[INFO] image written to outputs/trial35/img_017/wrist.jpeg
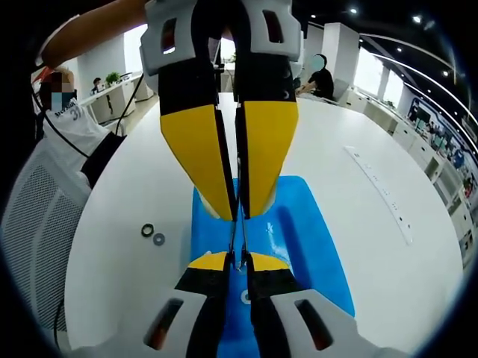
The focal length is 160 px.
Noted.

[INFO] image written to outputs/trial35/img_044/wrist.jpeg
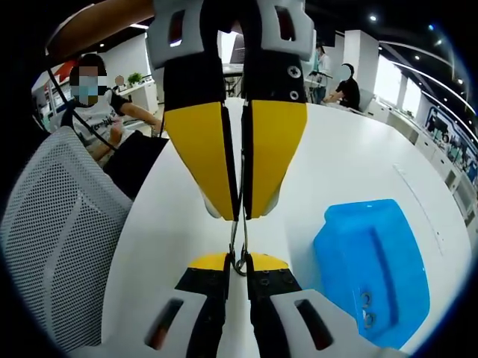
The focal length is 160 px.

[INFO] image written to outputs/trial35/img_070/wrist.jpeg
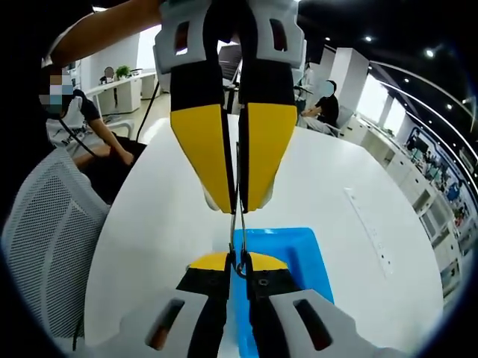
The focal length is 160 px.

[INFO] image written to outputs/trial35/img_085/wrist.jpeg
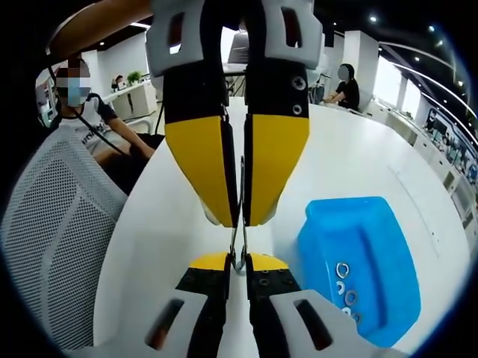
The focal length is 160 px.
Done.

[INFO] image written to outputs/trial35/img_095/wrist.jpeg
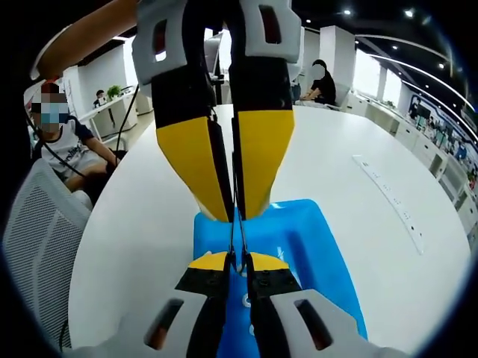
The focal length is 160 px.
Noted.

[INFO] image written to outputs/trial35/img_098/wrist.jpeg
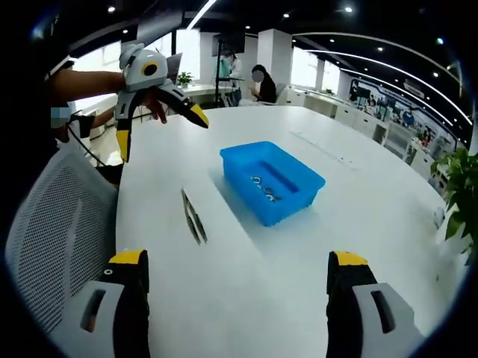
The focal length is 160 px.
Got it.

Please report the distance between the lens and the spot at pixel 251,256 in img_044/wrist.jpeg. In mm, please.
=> Roughly 95 mm.
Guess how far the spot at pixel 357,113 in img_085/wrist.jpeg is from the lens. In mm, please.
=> It's 1493 mm away.
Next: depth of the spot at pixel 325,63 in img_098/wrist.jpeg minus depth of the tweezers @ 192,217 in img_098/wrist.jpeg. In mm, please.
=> 3687 mm, approximately.
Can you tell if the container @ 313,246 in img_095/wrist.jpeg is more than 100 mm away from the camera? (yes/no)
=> yes
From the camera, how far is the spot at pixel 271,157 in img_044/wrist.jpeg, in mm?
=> Depth: 56 mm.
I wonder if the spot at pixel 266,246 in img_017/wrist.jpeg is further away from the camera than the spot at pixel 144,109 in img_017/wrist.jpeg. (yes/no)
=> no
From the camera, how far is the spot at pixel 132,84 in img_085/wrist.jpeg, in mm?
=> Maybe 2404 mm.
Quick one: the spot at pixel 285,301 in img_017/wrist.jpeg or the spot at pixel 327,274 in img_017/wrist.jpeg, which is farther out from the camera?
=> The farther one is the spot at pixel 327,274 in img_017/wrist.jpeg.
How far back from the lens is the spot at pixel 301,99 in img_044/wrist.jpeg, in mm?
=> Depth: 49 mm.
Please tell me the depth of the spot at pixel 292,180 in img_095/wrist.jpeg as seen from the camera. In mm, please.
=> The spot at pixel 292,180 in img_095/wrist.jpeg sits about 255 mm away.
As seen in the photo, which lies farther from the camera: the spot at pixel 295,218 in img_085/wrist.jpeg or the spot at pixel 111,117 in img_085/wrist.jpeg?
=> The spot at pixel 111,117 in img_085/wrist.jpeg.
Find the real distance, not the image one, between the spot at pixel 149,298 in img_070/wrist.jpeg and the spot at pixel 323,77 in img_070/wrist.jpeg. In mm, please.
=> Roughly 4906 mm.
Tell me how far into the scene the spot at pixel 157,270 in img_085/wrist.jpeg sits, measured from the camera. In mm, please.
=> Depth: 127 mm.
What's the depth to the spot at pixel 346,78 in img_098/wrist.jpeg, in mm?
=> 4215 mm from the camera.
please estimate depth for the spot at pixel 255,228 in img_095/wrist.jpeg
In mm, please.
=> Roughly 165 mm.
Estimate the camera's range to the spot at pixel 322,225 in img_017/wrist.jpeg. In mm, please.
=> 131 mm.
